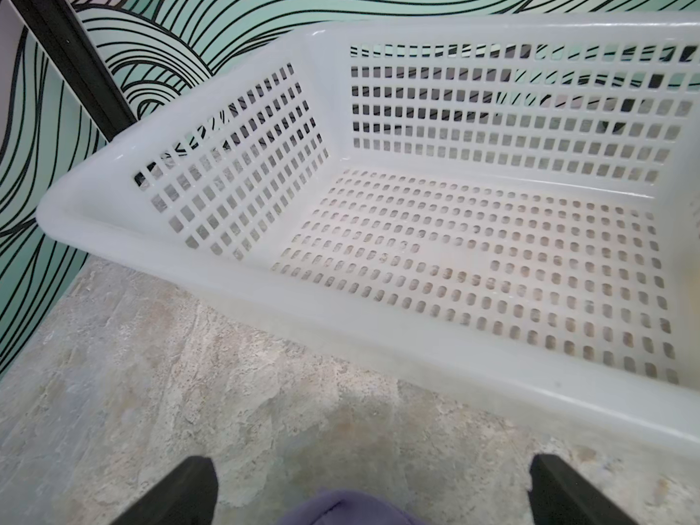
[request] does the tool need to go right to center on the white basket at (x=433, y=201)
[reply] yes
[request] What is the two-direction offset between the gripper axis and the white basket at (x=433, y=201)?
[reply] right 5.1 centimetres and up 2.0 centimetres
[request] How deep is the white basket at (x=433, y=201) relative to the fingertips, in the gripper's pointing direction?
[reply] 21.0 centimetres
